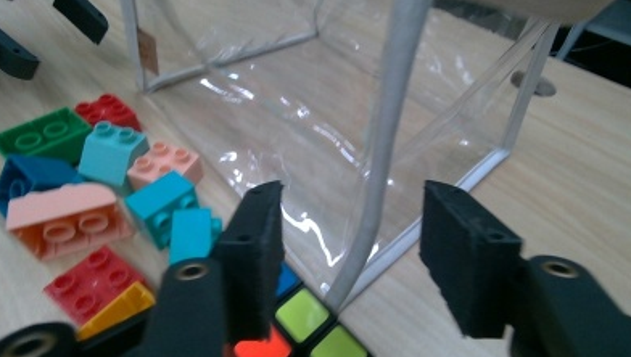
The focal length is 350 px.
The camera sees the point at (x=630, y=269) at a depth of 218 millimetres.
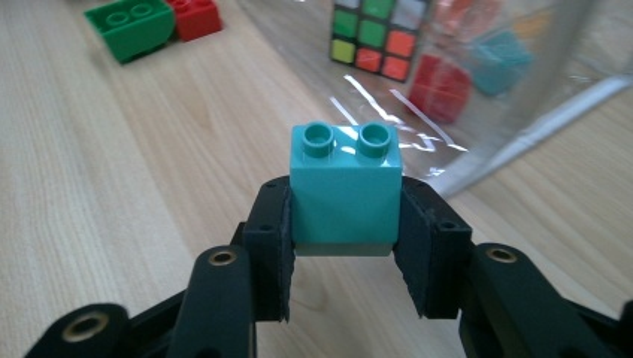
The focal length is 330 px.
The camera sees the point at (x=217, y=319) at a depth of 51 millimetres.
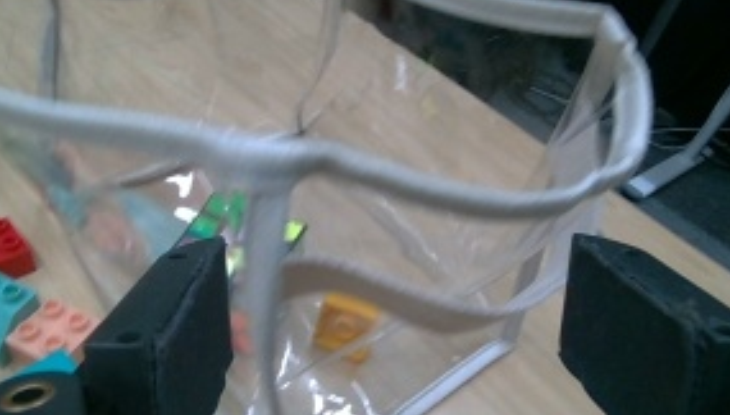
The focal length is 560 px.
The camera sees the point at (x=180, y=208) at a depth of 376 millimetres.
